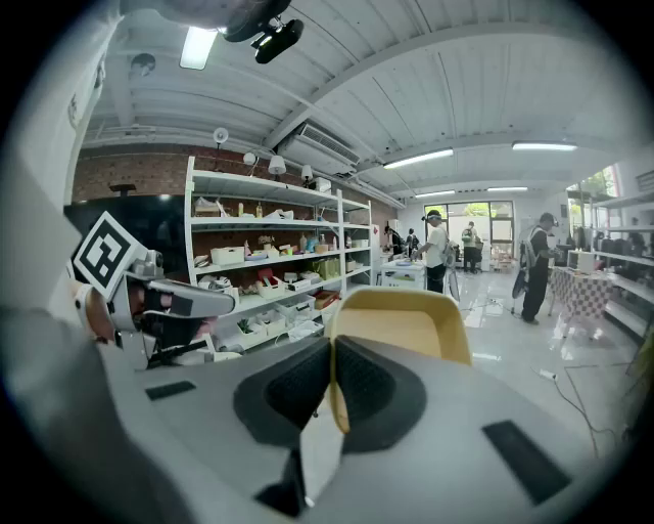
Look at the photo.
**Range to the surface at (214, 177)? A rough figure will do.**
110 cm from the camera.

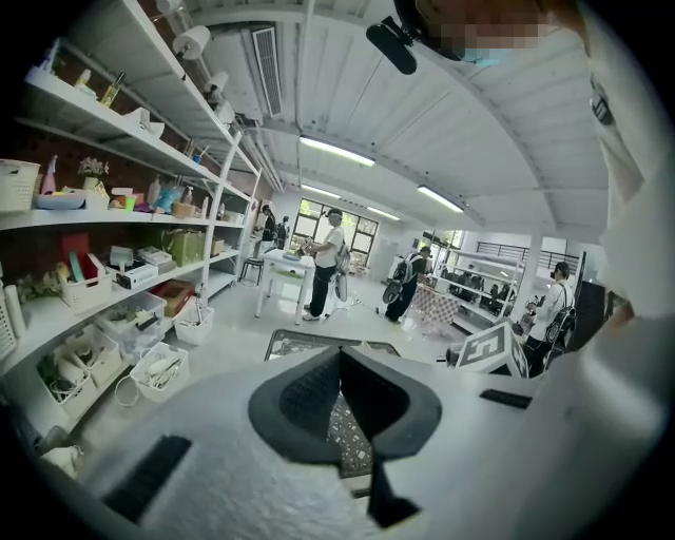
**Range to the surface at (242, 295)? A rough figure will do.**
220 cm from the camera.

